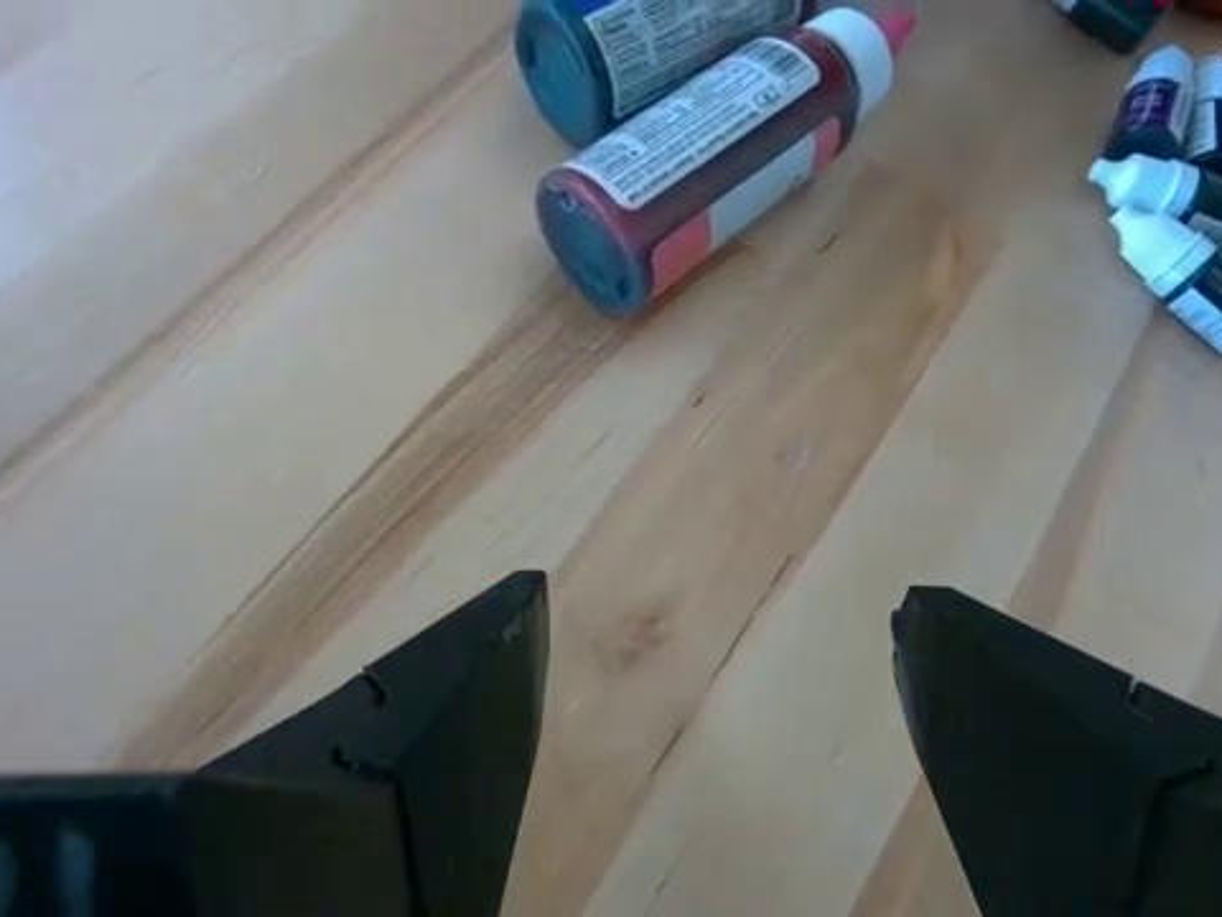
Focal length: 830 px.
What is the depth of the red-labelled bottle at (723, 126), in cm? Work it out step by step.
True size ≈ 3.3 cm
Endpoints: (690, 83), (781, 199)
Size in the image = √((781 − 690)² + (199 − 83)²) = 147 px
Depth = focal length × true size ÷ size in the image = 830 × 3.3 ÷ 147 = 18.6 cm
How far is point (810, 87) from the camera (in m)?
0.188
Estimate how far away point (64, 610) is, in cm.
15.5
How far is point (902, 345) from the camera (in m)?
0.206
